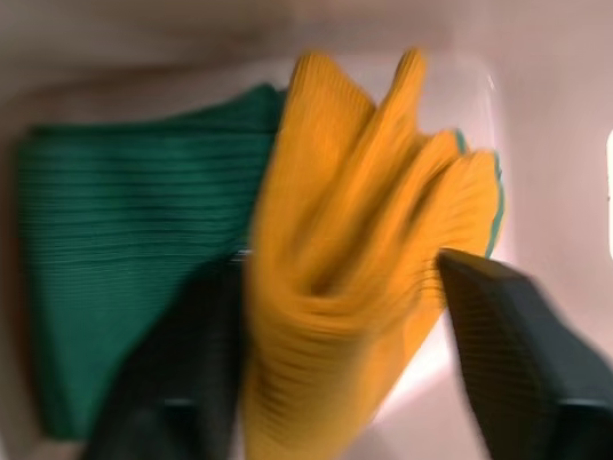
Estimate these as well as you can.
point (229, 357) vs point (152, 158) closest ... point (229, 357)
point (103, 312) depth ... 93 millimetres
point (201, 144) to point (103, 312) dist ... 40 millimetres
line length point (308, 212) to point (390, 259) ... 20 millimetres
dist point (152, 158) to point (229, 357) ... 45 millimetres
